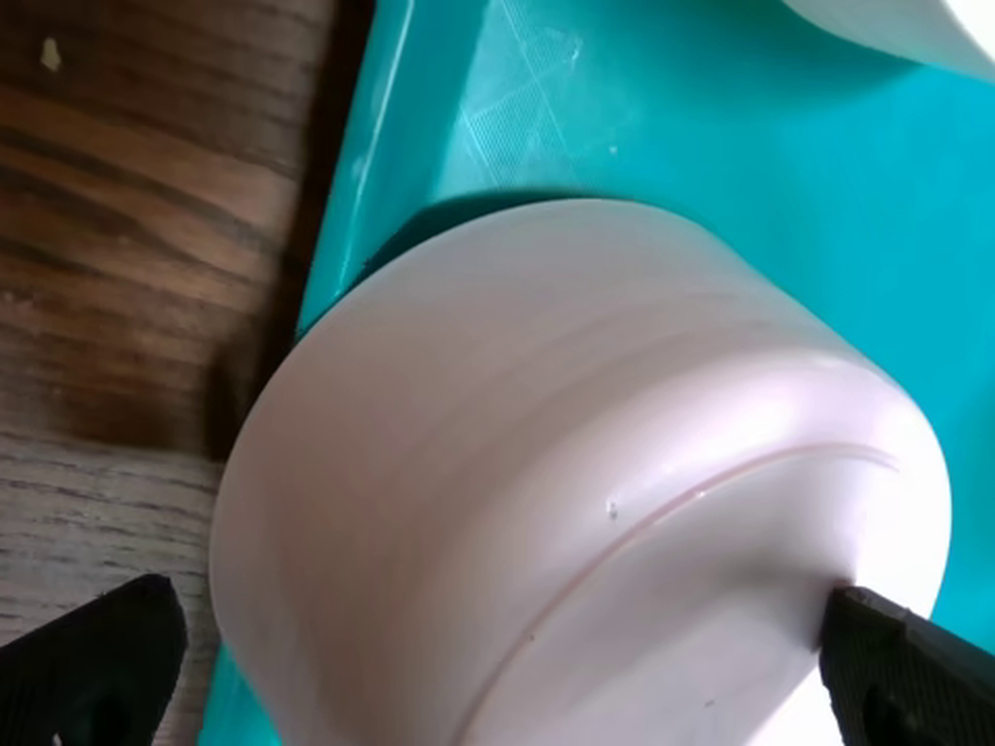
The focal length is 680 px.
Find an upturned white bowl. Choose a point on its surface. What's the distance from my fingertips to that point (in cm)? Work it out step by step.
Where the fingertips would meet: at (497, 612), depth ≈ 9.5 cm
Upturned white bowl: at (587, 456), depth ≈ 6.8 cm
Ahead = object depth − fingertip depth = 6.8 − 9.5 = -2.7 cm
Right of the fingertips ≈ 0.9 cm
Down from the fingertips ≈ -2.5 cm
Straight-line distance = √(ahead² + right² + down²) = √((-2.7)² + 0.9² + (-2.5)²) = 3.8 cm
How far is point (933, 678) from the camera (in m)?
0.072
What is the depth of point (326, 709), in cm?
7.3
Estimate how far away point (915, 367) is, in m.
0.155
